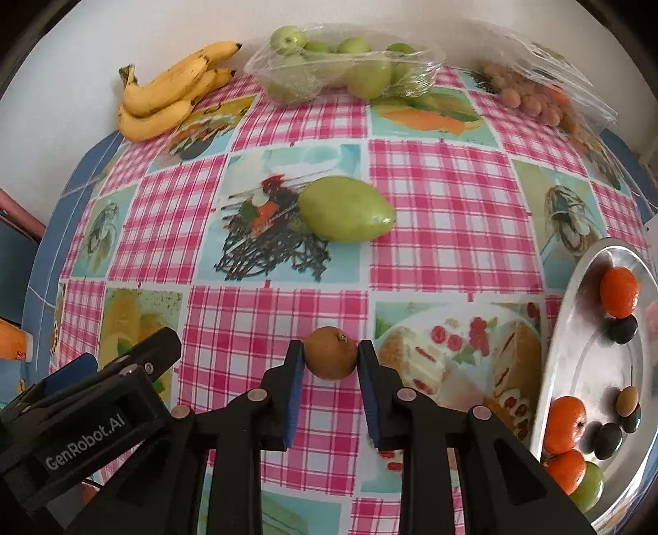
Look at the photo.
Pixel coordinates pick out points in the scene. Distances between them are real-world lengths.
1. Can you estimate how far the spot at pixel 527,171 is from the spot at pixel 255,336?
~25 cm
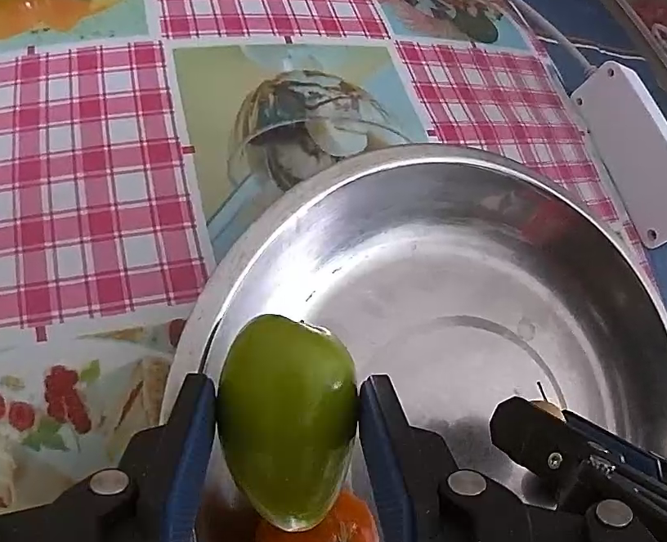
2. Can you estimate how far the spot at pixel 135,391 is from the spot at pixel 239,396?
~6 cm
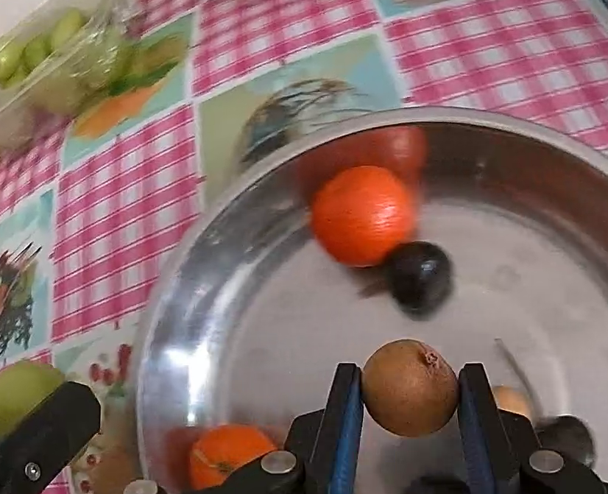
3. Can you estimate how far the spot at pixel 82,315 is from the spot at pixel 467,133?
~23 cm
